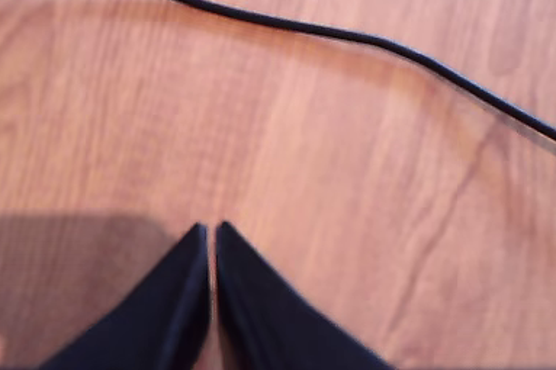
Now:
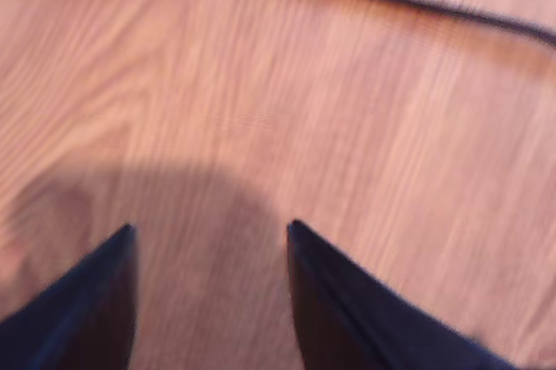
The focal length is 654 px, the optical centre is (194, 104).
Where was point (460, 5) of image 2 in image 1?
[312, 22]
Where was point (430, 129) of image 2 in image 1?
[290, 142]
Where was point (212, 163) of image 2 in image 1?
[82, 192]
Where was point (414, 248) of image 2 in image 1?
[280, 259]
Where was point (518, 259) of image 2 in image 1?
[377, 259]
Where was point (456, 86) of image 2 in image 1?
[312, 99]
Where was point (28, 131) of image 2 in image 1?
out of view
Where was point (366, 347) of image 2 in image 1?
on the gripper
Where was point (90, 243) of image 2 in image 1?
out of view
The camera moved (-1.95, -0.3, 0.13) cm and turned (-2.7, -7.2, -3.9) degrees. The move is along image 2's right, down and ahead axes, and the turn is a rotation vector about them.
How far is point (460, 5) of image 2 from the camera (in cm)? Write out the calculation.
Same point in image 1: (312, 22)
Lens distortion: small
With the camera's turn undone = (312, 22) rotated by (2.7, 7.2, 3.9) degrees = (407, -1)
Parallax in x = 407 − 460 = -53 px
Pixels from centre = 407 − 194 = 213 px
Depth = (focal length × move right − pixels from centre × move ahead) / parallax = (654 × (-1.95) − 213 × 0.13) / (-53) = (-1275.3 − 27.69) / (-53) = -1302.99 / (-53) = 24.6 cm
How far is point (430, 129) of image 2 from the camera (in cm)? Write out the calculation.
Same point in image 1: (290, 142)
Lens distortion: small
With the camera's turn undone = (290, 142) rotated by (2.7, 7.2, 3.9) degrees = (374, 121)
Parallax in x = 374 − 430 = -56 px
Pixels from centre = 374 − 194 = 180 px
Depth = (focal length × move right − pixels from centre × move ahead) / parallax = (654 × (-1.95) − 180 × 0.13) / (-56) = (-1275.3 − 23.4) / (-56) = -1298.7 / (-56) = 23.2 cm
